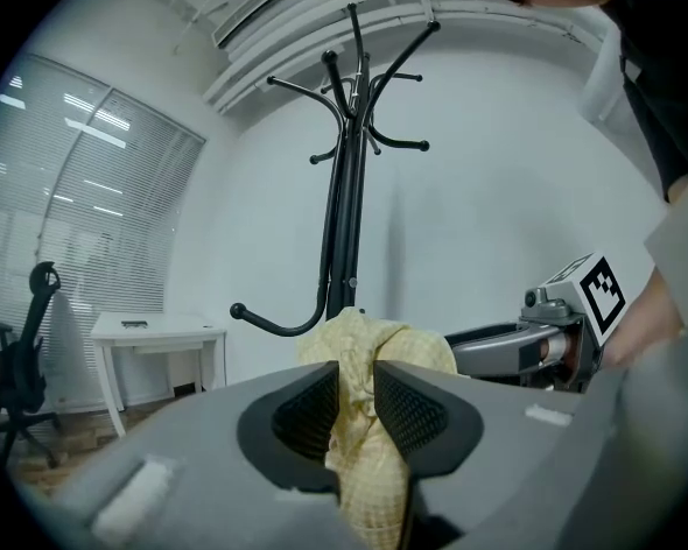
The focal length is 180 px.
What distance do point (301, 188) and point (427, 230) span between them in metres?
0.697

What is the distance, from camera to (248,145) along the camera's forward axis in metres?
1.359

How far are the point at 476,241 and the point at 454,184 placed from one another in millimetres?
235

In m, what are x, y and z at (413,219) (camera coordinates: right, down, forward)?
(0.254, -0.206, 0.602)

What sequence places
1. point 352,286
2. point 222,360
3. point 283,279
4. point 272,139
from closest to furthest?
1. point 352,286
2. point 283,279
3. point 222,360
4. point 272,139

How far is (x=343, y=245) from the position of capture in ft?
0.717

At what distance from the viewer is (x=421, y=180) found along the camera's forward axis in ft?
1.978

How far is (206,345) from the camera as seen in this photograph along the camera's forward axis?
3.546ft

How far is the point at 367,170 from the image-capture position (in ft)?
2.345

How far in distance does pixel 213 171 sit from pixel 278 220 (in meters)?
1.245

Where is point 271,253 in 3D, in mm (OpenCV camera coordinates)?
(-402, -119, 931)

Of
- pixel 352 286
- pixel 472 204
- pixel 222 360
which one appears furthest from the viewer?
pixel 222 360

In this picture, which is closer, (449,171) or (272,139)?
(449,171)

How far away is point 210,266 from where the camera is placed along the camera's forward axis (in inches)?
50.63

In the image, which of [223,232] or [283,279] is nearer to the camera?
[283,279]

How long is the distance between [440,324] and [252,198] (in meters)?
1.337

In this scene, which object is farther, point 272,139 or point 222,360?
point 272,139

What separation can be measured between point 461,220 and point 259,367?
1193mm

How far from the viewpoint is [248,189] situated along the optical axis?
1169mm

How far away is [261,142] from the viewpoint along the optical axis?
1.240 m

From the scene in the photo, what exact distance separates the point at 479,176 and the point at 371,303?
0.640 metres

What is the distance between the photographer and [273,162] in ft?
3.548

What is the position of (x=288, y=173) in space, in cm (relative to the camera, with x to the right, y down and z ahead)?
(-34.6, -62.9, 97.7)
